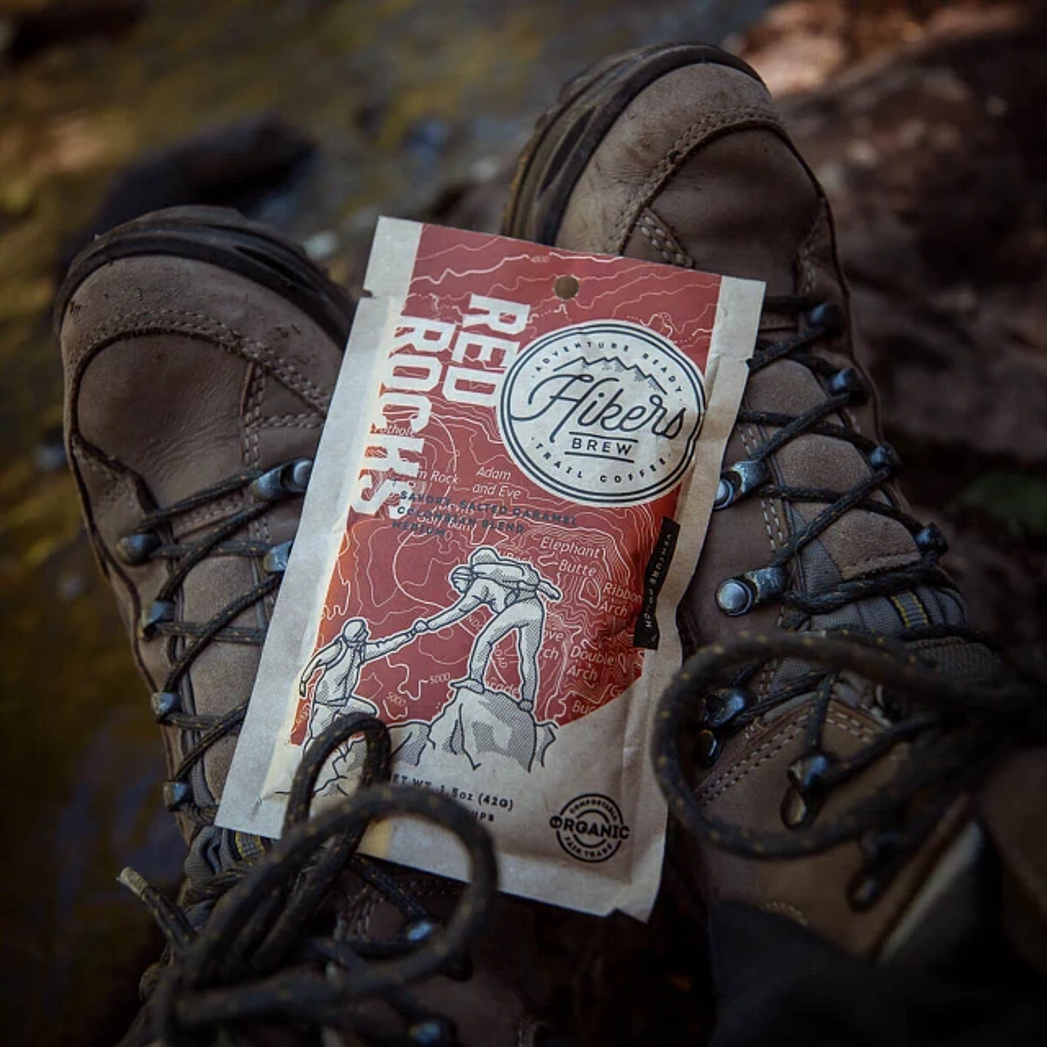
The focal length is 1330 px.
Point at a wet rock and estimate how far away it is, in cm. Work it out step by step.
Pixel: (203, 174)
Endpoints: (66, 249), (308, 138)
Apparent size = √((308 − 66)² + (249 − 138)²) = 266 px
Actual size ≈ 11.6 cm
Depth = focal length × actual size ÷ apparent size = 1330 × 11.6 ÷ 266 = 58.0 cm
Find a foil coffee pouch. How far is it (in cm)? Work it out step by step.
Pixel: (503, 553)
Endpoints: (444, 872), (561, 254)
Apparent size = √((561 − 444)² + (872 − 254)²) = 629 px
Actual size ≈ 14.9 cm
Depth = focal length × actual size ÷ apparent size = 1330 × 14.9 ÷ 629 = 31.5 cm
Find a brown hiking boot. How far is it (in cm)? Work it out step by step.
Pixel: (786, 524)
Endpoints: (661, 53), (897, 956)
Apparent size = √((897 − 661)² + (956 − 53)²) = 933 px
Actual size ≈ 22.8 cm
Depth = focal length × actual size ÷ apparent size = 1330 × 22.8 ÷ 933 = 32.5 cm
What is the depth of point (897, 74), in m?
0.483
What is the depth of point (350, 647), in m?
0.311
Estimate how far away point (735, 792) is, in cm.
30.8
